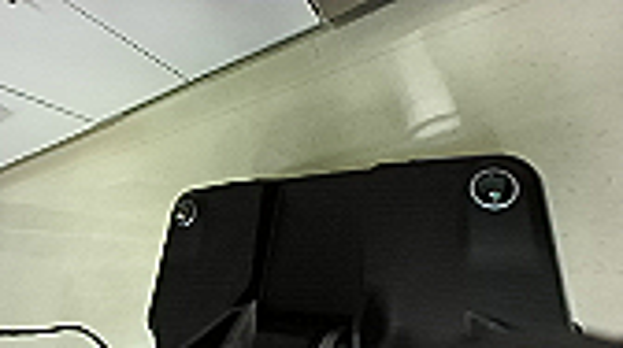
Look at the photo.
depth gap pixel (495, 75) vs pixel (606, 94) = 99mm.
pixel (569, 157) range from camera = 649mm.
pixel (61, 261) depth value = 1292mm.
